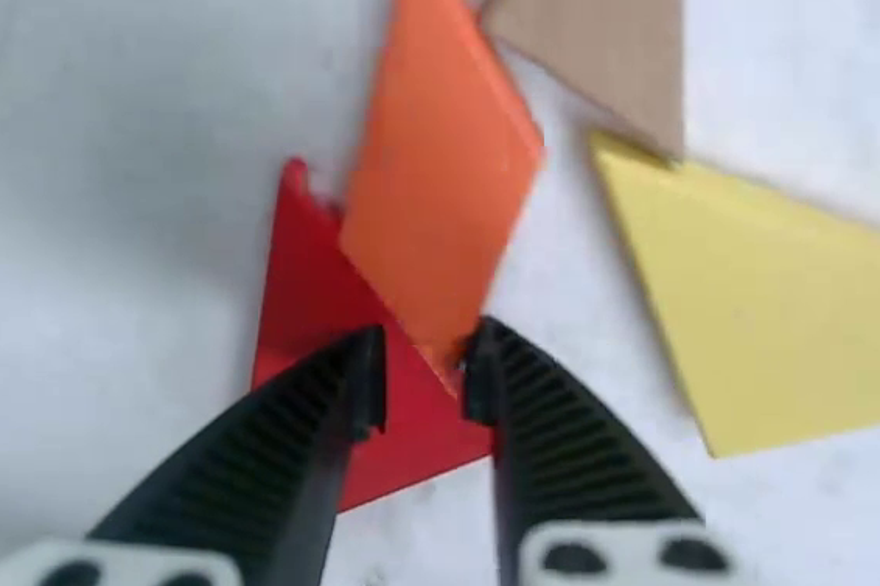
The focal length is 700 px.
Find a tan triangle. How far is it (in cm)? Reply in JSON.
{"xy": [610, 3], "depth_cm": 8.5}
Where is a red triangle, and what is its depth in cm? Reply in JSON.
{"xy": [324, 324], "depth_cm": 12.5}
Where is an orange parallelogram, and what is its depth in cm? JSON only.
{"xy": [440, 184], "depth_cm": 10.6}
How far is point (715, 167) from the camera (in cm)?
9.7
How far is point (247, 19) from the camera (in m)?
0.091
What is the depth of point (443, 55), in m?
0.093
